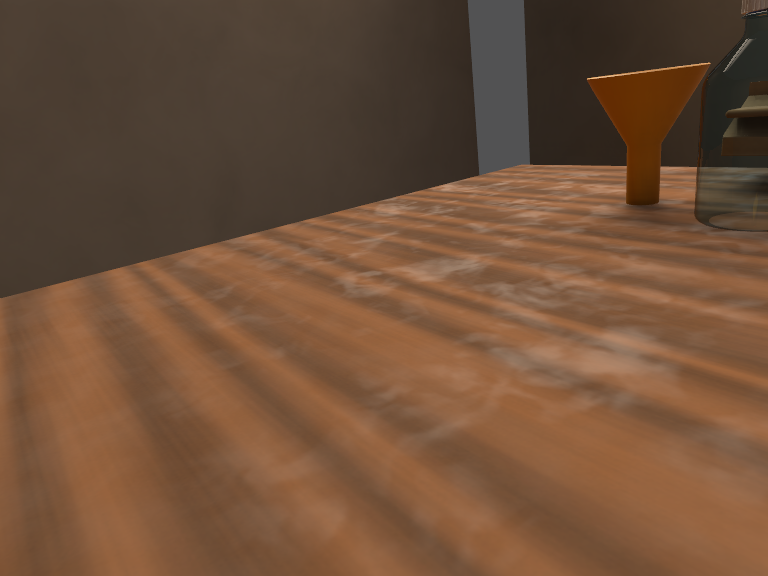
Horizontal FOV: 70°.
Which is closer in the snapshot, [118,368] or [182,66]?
[118,368]

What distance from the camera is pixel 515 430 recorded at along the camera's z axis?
227 mm

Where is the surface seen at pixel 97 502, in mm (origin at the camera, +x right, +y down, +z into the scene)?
(-113, 85, 216)

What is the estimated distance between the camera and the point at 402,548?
0.17 m

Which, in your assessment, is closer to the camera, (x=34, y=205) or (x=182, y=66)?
(x=34, y=205)

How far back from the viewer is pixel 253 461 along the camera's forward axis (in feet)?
0.75

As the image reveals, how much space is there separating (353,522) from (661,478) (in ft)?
0.35

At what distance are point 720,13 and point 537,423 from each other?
8.808 ft

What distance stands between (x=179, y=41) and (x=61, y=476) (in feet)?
6.44

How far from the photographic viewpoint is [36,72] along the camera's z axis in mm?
1649

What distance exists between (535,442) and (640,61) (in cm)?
282.6

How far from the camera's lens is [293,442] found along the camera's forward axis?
0.24 metres

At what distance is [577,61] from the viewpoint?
2.80 metres

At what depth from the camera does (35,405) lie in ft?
1.00

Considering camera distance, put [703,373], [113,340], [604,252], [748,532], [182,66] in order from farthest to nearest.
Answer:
[182,66]
[604,252]
[113,340]
[703,373]
[748,532]

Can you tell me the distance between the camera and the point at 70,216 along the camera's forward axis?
1.77 meters

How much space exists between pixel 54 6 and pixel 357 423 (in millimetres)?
1934

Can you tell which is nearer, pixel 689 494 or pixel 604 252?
pixel 689 494

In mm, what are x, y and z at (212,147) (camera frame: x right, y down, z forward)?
(-629, -516, 2009)

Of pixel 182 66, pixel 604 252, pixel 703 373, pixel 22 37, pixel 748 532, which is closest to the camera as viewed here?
pixel 748 532

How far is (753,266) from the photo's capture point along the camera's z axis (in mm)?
367

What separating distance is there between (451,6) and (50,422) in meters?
2.71

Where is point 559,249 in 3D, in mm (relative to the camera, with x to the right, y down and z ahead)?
(147, -32, 458)
